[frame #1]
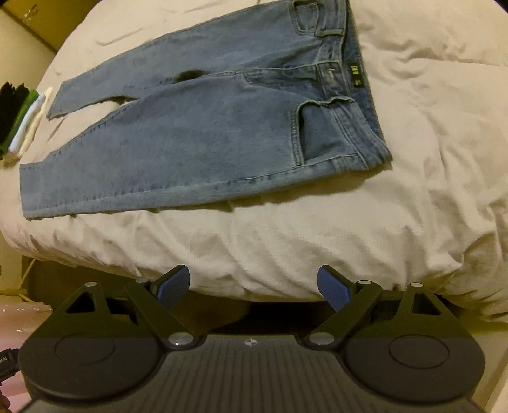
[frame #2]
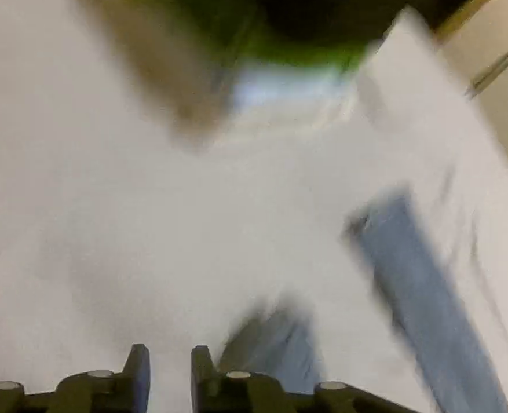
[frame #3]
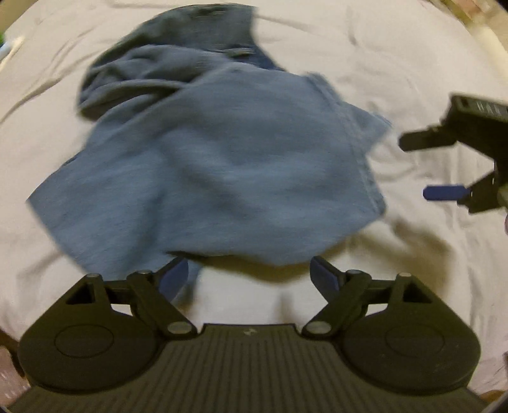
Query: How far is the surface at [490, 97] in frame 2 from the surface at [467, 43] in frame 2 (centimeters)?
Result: 27.0
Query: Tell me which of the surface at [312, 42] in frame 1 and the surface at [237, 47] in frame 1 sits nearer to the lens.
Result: surface at [312, 42] in frame 1
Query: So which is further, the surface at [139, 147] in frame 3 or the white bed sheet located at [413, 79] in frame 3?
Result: white bed sheet located at [413, 79] in frame 3
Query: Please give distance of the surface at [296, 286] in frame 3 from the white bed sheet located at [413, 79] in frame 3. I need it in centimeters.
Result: 49.7
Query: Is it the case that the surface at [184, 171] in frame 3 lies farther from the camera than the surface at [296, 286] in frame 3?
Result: no
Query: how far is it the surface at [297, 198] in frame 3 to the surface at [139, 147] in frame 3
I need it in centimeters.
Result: 16.2
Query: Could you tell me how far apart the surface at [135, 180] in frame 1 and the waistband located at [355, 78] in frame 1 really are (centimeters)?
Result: 34.6
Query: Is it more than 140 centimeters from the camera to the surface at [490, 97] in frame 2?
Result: yes
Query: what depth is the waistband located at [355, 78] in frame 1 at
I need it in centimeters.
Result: 26.5
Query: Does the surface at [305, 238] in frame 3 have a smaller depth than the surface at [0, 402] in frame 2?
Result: no
